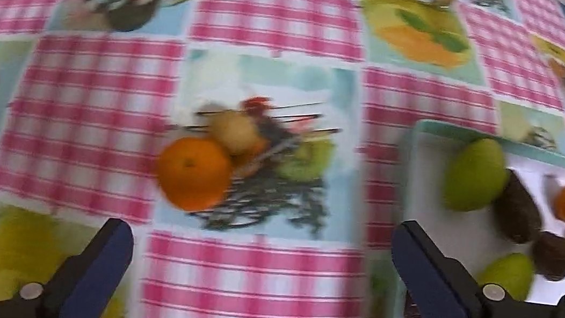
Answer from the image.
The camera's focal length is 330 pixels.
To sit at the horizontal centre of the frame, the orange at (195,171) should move right.
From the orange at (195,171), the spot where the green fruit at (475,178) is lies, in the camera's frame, 16 cm right, 1 cm down and 1 cm forward.
